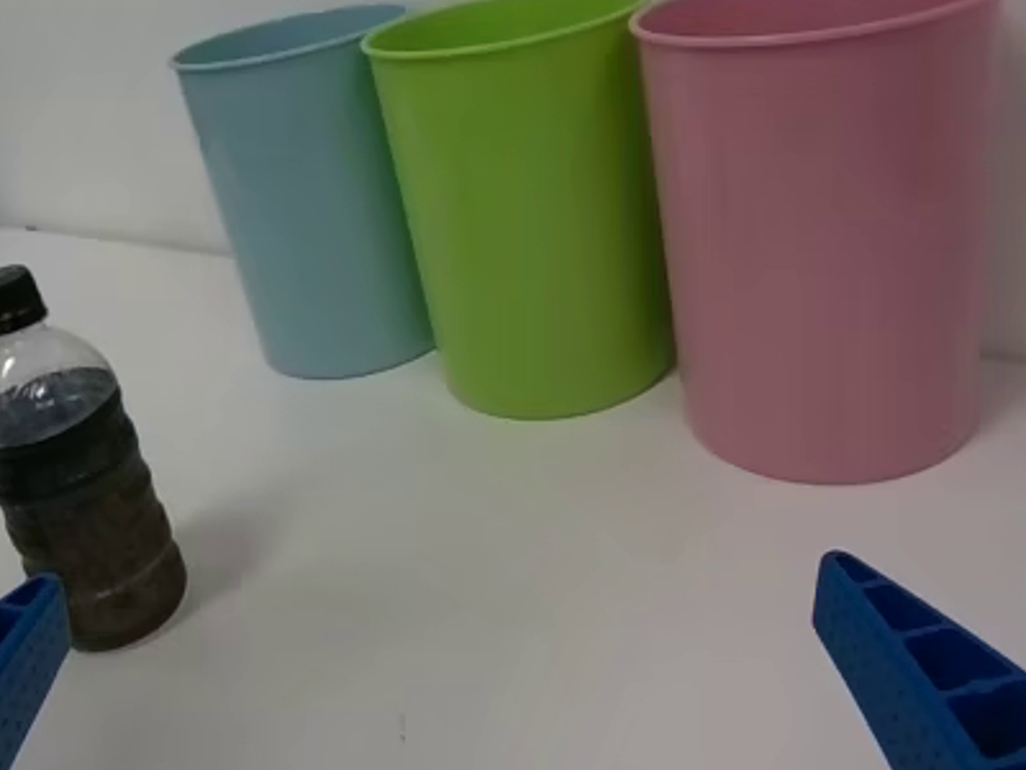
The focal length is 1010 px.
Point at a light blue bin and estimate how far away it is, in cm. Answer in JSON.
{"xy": [309, 191], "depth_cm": 62.8}
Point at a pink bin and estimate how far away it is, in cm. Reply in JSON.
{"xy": [834, 216], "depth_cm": 43.0}
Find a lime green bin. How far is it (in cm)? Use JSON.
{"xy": [532, 201], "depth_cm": 53.4}
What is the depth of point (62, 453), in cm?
43.4
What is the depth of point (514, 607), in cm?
45.6
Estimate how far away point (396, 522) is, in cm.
53.0
